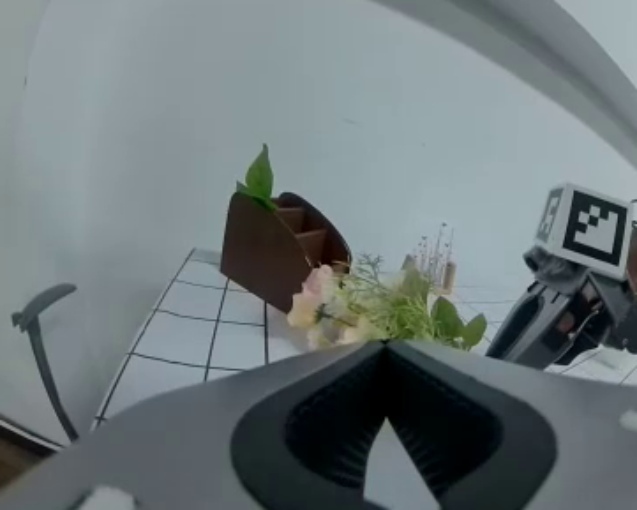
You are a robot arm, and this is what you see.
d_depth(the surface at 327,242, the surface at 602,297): 25.7 cm
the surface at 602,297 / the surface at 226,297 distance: 38.2 cm
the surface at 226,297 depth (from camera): 33.7 cm
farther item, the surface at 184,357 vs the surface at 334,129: The surface at 334,129
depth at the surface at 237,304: 32.9 cm
